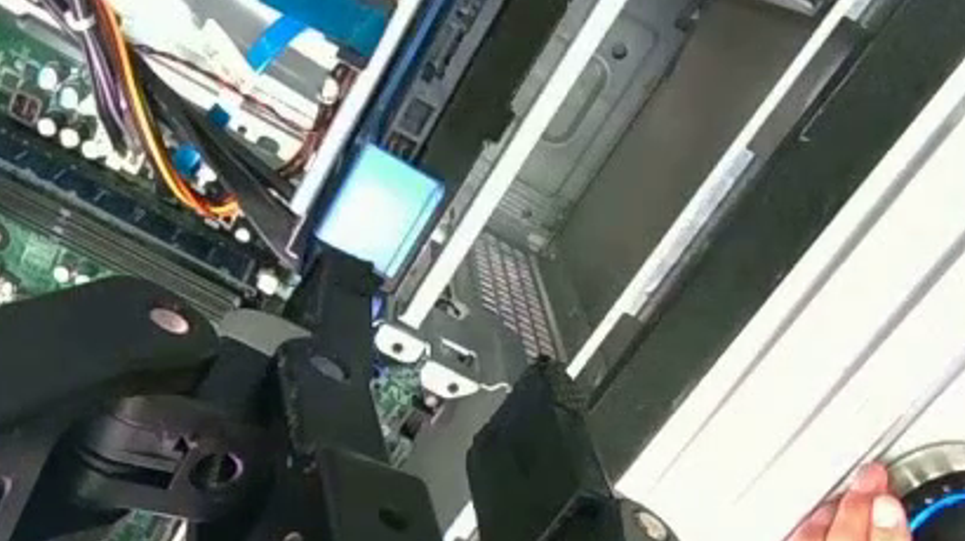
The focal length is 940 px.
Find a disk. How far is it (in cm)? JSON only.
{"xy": [380, 205], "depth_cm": 22.4}
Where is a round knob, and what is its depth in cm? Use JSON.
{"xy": [954, 518], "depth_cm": 40.8}
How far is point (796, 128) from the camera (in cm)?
19.7
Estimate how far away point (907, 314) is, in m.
0.40
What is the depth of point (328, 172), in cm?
23.1
